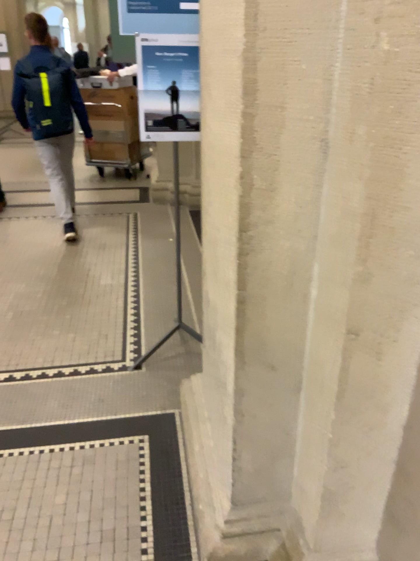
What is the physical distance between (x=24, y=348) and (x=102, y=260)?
121cm

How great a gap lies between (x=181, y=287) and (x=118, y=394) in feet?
1.96

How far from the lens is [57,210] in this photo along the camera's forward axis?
4148mm

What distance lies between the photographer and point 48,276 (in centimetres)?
341

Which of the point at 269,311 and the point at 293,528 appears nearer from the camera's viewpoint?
the point at 269,311

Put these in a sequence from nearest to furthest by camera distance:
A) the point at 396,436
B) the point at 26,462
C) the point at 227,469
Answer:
the point at 396,436
the point at 227,469
the point at 26,462

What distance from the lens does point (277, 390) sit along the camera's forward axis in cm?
119

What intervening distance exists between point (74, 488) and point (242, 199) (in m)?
1.34

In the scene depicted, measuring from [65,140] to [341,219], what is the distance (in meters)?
3.51

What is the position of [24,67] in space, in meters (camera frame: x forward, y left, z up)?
(3.67, 1.46, 1.65)

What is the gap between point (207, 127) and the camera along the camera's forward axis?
126 centimetres

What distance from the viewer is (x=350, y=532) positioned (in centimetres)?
120

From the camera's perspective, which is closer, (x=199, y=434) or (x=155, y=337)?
(x=199, y=434)

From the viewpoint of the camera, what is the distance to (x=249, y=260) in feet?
3.39

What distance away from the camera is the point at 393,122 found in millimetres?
767

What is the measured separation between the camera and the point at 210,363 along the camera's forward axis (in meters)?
1.68

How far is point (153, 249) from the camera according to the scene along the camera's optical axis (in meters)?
3.84

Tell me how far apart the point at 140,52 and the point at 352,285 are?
1.51 m

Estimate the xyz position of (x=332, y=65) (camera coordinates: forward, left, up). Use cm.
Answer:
(86, -22, 39)

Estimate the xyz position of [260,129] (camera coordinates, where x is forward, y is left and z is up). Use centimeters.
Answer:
(91, -10, 29)

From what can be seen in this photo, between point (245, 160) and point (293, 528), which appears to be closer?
point (245, 160)

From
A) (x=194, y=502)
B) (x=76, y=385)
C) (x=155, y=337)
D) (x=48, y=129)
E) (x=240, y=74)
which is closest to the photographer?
(x=240, y=74)

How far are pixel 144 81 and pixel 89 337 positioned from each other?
1.42 meters
